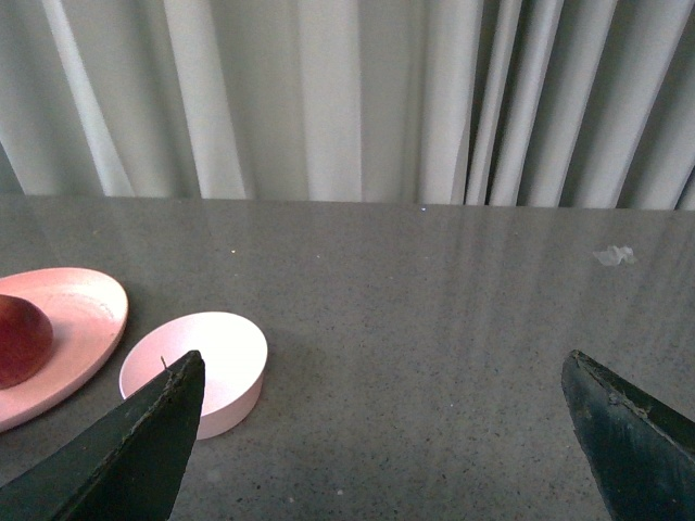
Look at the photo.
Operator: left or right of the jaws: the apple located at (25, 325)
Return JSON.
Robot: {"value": "left"}
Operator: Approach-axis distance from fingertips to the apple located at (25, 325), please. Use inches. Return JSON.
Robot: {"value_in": 9}
